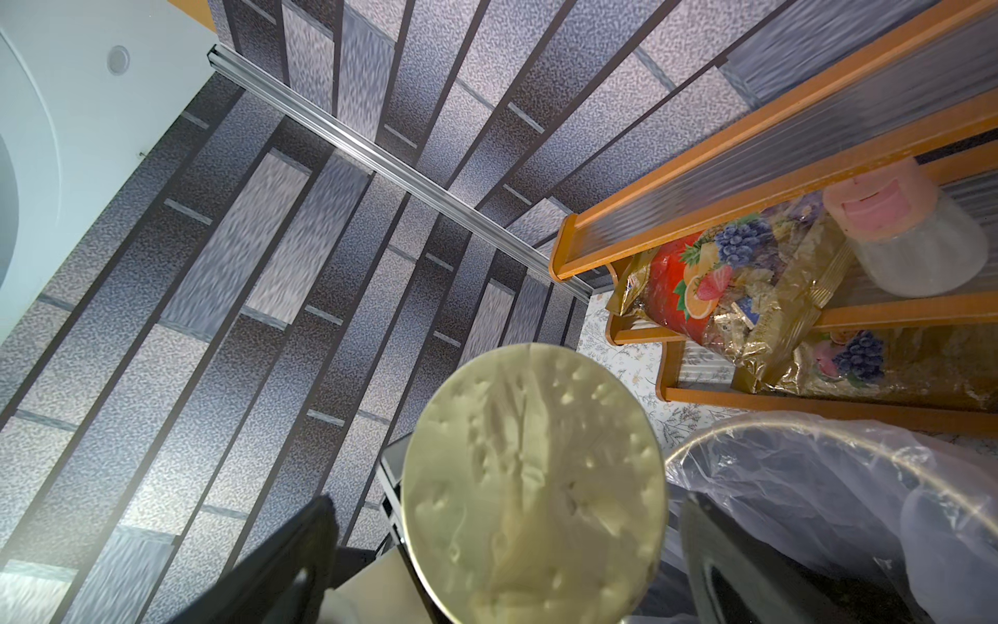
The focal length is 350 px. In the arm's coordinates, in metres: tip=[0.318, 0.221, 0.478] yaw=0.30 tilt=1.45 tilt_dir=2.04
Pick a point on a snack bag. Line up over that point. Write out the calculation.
Snack bag: at (736, 284)
Spot straight below the gripper: (595, 545)
Offset right in the image ≈ 0.052 m
Offset up in the image ≈ 0.269 m
Image right, in the arm's axes = (cos(yaw), sin(yaw)) = (cos(0.30), sin(0.30)) = (0.955, 0.296)
Image up, in the arm's axes = (-sin(yaw), cos(yaw)) = (-0.296, 0.955)
Move = offset right × image right + offset up × image up = 0.052 × (0.955, 0.296) + 0.269 × (-0.296, 0.955) = (-0.030, 0.272) m
Target = tip + move = (0.318, 0.221) + (-0.030, 0.272) = (0.288, 0.493) m
Length of the move = √((-0.030)² + 0.272²) = 0.274 m
Lined up to begin with (within 0.02 m)? 0.274 ≥ 0.02, so no
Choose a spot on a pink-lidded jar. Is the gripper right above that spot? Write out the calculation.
Pink-lidded jar: at (899, 196)
Spot straight below the gripper: (595, 545)
Offset right in the image ≈ 0.160 m
Offset up in the image ≈ 0.187 m
Image right, in the arm's axes = (cos(yaw), sin(yaw)) = (cos(0.30), sin(0.30)) = (0.955, 0.296)
Image up, in the arm's axes = (-sin(yaw), cos(yaw)) = (-0.296, 0.955)
Move = offset right × image right + offset up × image up = 0.160 × (0.955, 0.296) + 0.187 × (-0.296, 0.955) = (0.097, 0.226) m
Target = tip + move = (0.318, 0.221) + (0.097, 0.226) = (0.415, 0.447) m
Length of the move = √(0.097² + 0.226²) = 0.246 m
Lined up (within 0.02 m)? 0.246 ≥ 0.02, so no
